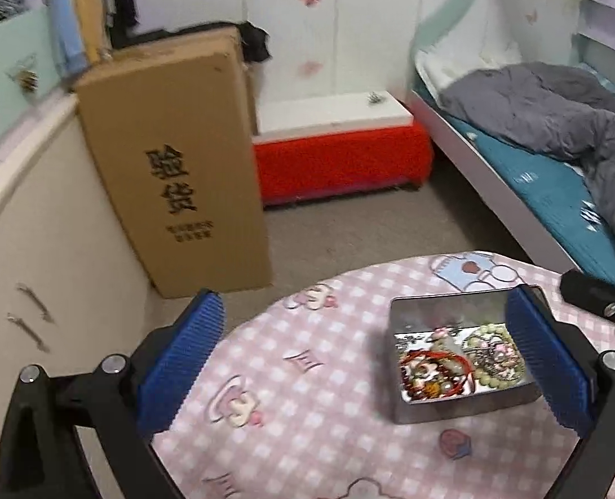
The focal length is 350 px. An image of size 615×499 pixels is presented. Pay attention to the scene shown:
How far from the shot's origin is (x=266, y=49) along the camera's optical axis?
118.5 cm

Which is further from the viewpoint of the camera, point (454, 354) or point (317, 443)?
point (454, 354)

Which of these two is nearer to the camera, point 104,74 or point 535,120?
point 104,74

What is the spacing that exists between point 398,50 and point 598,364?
1.650 meters

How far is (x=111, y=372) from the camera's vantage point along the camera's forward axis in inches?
2.93

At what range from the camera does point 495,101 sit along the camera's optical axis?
1.121 meters

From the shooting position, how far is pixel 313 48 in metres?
1.330

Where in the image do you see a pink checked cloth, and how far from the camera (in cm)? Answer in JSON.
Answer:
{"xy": [305, 407], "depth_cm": 28.5}

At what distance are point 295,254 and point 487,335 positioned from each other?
1081mm

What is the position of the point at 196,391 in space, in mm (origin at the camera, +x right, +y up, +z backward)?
(-108, -136, -300)

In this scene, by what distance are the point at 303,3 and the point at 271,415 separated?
145.6 centimetres

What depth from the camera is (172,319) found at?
3.872ft

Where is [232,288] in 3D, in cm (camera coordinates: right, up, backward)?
(-27.5, -14.5, -125.2)

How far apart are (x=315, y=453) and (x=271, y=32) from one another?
146.8 centimetres

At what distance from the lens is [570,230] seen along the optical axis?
2.473 feet

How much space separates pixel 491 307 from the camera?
288 mm

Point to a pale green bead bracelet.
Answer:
(492,337)

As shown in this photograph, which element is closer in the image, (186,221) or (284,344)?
(284,344)

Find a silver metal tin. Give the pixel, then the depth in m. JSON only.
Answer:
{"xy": [411, 314], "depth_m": 0.293}

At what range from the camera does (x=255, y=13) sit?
1182 millimetres
